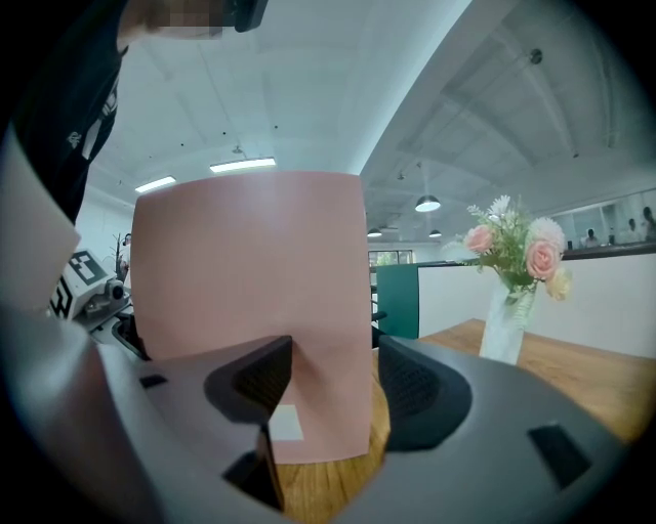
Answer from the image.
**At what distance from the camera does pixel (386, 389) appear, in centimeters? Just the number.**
7.5

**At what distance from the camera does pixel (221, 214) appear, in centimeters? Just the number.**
9.6

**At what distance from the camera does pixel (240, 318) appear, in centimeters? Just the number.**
9.7

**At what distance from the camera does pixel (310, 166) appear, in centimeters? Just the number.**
337.4

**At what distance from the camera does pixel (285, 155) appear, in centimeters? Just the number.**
289.5

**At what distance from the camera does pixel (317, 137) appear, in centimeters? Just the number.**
254.3

